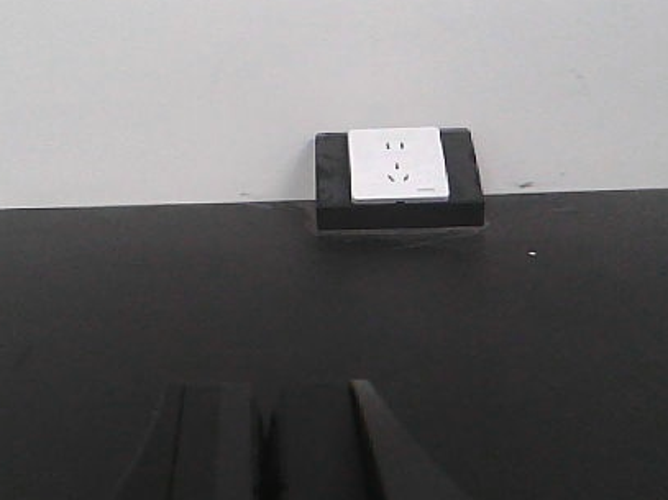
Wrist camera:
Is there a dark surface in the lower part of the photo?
Yes, a dark surface fills the lower part of the photo.

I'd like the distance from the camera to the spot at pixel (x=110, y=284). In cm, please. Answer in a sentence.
That's 61.8 centimetres.

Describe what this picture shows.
A white power outlet on a black mount sits where a pale wall meets a dark surface, with dark gripper fingers at the bottom edge.

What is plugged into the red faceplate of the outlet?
The faceplate is white, and nothing is plugged in.

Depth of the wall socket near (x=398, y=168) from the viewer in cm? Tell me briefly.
Estimated at 73.2 centimetres.

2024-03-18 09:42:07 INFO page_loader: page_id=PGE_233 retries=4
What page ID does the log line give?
PGE_233

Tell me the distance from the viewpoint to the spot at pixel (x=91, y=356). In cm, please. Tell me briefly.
Somewhere near 51.6 centimetres.

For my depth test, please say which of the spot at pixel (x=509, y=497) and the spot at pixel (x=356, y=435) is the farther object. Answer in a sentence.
The more distant is the spot at pixel (x=509, y=497).

